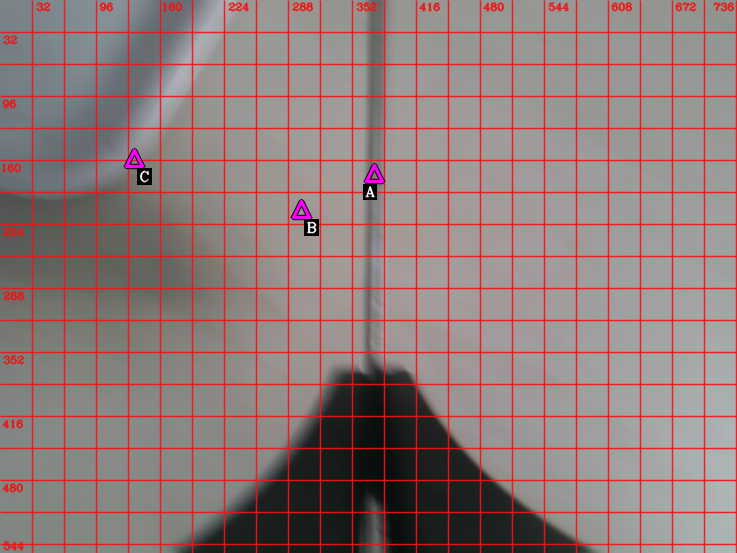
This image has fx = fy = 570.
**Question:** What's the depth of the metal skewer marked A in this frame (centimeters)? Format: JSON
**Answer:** {"result_cm": 16}

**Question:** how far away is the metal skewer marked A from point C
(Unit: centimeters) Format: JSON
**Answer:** {"result_cm": 6}

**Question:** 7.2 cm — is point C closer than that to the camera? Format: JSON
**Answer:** {"result": false}

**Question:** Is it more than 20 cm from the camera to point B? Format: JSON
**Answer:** {"result": false}

